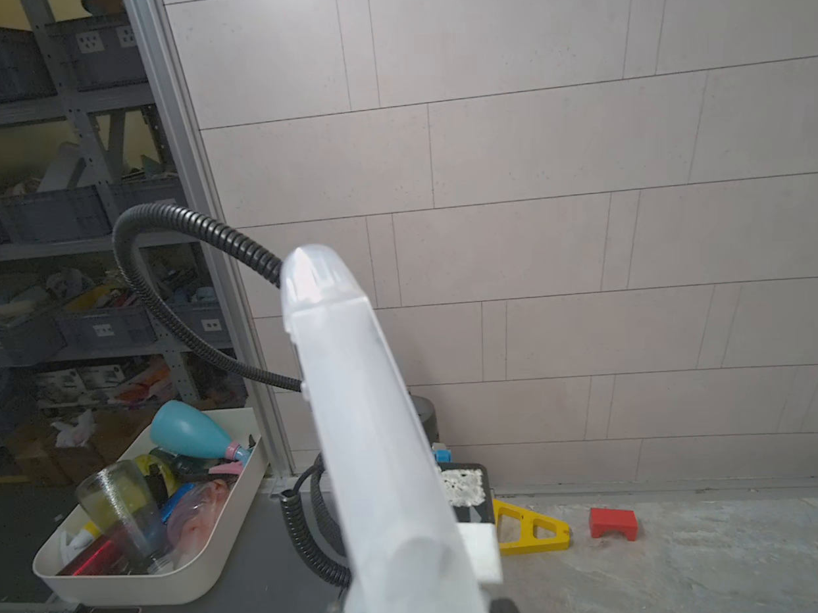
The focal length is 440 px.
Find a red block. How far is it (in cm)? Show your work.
Position in the image: (614, 523)
Edge pixels: (589, 523), (637, 526)
Size in pixels = √((637 - 589)² + (526 - 523)²) = 48 px
Physical size ≈ 6.7 cm
Depth = focal length × physical size / size in pixels = 440 × 6.7 / 48 = 61.4 cm
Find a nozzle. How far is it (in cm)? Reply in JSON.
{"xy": [241, 453], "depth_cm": 80.6}
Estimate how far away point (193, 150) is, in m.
0.579
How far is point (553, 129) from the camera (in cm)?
55.4
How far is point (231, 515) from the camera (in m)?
0.692
